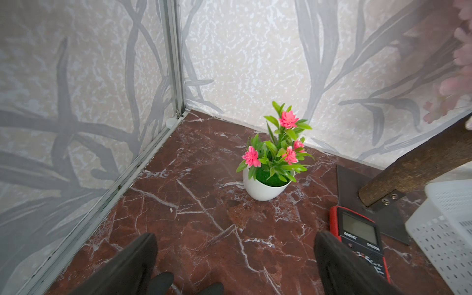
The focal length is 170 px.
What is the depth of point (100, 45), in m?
0.271
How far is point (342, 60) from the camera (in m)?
0.372
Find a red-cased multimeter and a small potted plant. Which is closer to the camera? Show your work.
Red-cased multimeter: at (354, 229), depth ≈ 31.2 cm
Small potted plant: at (269, 166), depth ≈ 26.5 cm
Comparison: 26.5 < 31.2
Closer: small potted plant
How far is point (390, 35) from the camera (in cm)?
32.7
